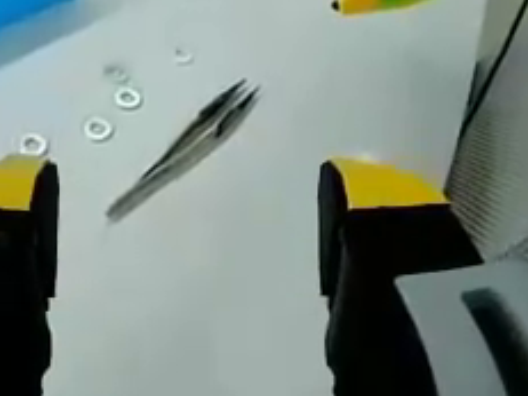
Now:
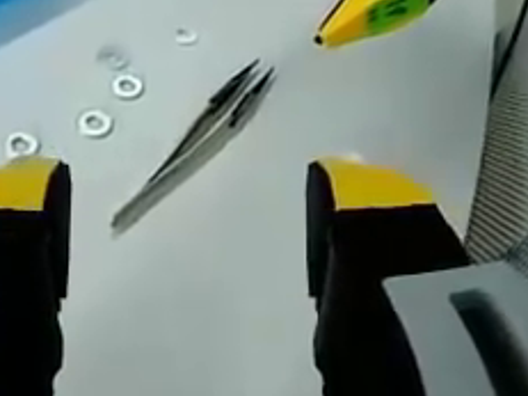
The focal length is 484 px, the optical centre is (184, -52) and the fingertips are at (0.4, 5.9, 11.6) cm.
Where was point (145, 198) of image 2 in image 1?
[139, 192]
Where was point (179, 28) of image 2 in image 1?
[177, 48]
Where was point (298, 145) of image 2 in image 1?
[278, 155]
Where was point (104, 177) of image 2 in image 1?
[101, 177]
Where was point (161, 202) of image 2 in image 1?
[153, 196]
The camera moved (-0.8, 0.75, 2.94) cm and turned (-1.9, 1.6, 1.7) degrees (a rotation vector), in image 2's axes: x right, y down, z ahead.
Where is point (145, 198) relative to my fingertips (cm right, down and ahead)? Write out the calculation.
In image 1: (139, 192)
Lens distortion: too large to triangulate
Depth by eye ≈ 17.2 cm
Right of the camera ≈ -1.5 cm
Down from the camera ≈ 9.8 cm
Offset = (right, down, depth) - fingertips = (-1.5, 9.8, 17.2) - (0.4, 5.9, 11.6) = (-1.9, 3.9, 5.6) cm
Would closing now pinch that exact spot? no
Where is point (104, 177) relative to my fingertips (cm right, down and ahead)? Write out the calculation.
In image 1: (101, 177)
Lens distortion: too large to triangulate
Depth by eye ≈ 17.8 cm
Right of the camera ≈ -3.3 cm
Down from the camera ≈ 9.2 cm
Offset = (right, down, depth) - fingertips = (-3.3, 9.2, 17.8) - (0.4, 5.9, 11.6) = (-3.7, 3.3, 6.2) cm
Would closing now pinch that exact spot? no
